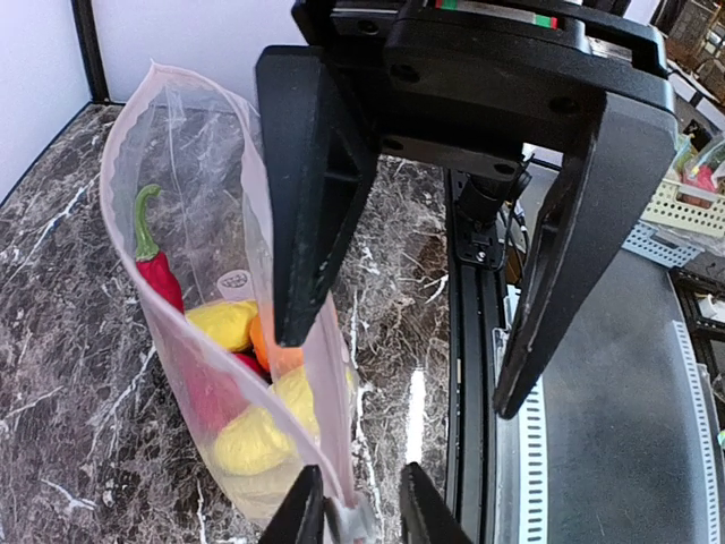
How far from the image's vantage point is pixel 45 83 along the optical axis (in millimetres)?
495

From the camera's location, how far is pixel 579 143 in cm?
8.2

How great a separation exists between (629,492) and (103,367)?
0.649 meters

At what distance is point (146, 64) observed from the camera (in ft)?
2.012

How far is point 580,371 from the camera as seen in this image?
447 mm

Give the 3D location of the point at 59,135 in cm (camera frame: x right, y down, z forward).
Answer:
(-55.9, -26.4, 56.1)

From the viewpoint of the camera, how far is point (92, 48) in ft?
1.845

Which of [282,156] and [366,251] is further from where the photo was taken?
[366,251]

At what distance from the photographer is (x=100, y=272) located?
416 millimetres

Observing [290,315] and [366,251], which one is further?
[366,251]

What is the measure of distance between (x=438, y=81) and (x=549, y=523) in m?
0.449

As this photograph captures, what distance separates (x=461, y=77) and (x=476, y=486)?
389 mm

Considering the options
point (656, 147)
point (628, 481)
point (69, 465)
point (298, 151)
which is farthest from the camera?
point (628, 481)

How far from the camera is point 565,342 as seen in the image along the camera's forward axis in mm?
469

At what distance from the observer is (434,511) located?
6.7 centimetres

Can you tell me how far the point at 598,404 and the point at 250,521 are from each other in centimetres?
43.9

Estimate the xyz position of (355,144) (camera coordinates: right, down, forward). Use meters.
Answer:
(0.001, -0.040, 0.115)
